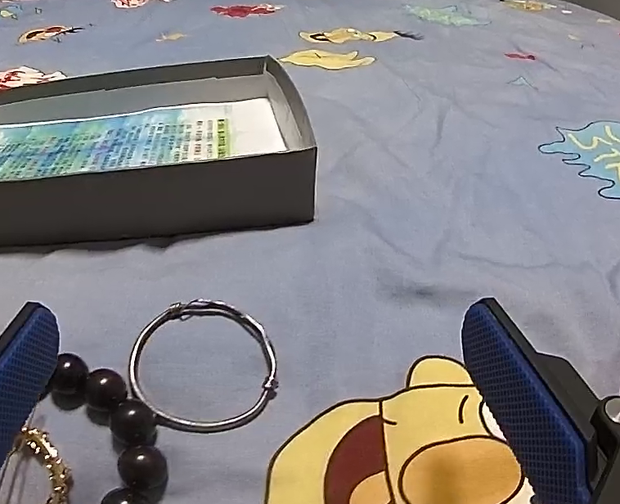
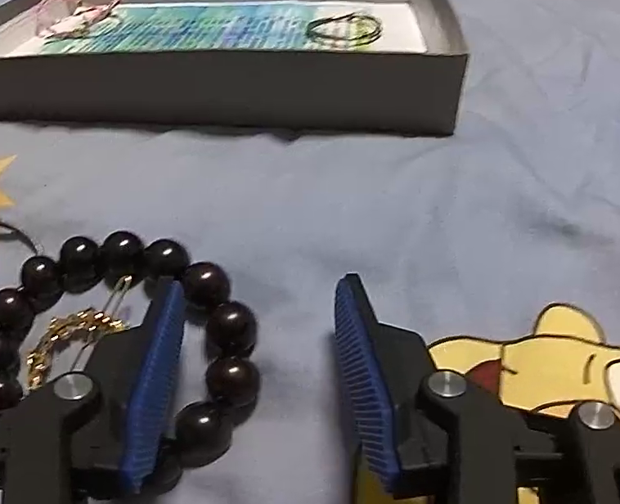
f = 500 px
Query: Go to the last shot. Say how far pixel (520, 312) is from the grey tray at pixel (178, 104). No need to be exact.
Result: 16 centimetres
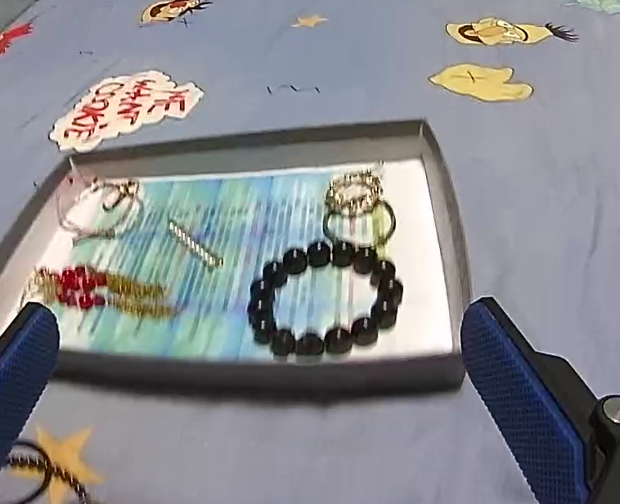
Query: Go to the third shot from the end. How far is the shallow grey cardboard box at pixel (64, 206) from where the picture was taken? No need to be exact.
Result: 21 centimetres
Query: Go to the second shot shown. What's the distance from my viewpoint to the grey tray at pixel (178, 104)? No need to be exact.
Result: 20 centimetres
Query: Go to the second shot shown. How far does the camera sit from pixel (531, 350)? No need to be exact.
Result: 13 centimetres
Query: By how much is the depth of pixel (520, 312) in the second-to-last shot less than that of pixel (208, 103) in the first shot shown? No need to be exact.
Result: 24 centimetres
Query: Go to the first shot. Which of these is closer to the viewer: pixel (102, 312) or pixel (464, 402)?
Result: Pixel (464, 402)
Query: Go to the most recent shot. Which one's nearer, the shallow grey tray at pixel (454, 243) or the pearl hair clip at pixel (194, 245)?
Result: The shallow grey tray
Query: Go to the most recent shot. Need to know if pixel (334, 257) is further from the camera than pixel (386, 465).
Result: Yep
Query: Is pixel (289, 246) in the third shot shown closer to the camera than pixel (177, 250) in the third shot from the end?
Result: Nope
